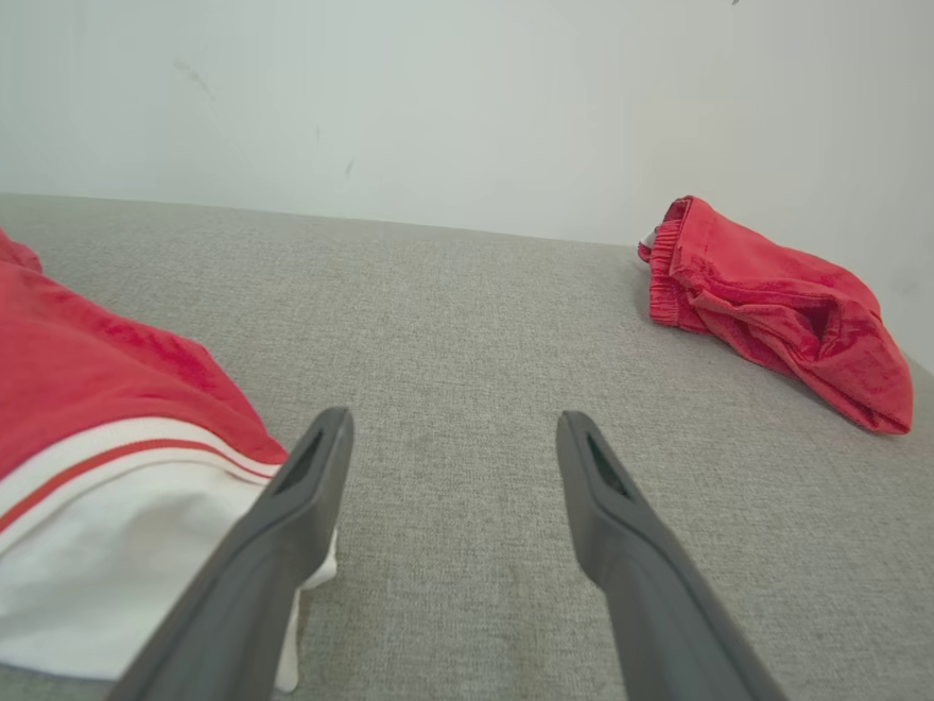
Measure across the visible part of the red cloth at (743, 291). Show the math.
Real size ≈ 14.7 cm
Edge pixels: (653, 246), (910, 376)
Apparent size = √((910 − 653)² + (376 − 246)²) = 288 px
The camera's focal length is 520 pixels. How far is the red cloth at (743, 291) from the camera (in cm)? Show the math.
Distance from the camera = focal length × real size / apparent size = 520 × 14.7 / 288 = 26.5 cm
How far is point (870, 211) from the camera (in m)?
0.612
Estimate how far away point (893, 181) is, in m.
0.591
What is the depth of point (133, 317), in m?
0.256
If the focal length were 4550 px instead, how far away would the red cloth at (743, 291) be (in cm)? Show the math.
Distance from the camera = focal length × real size / apparent size = 4550 × 14.7 / 288 = 232.2 cm
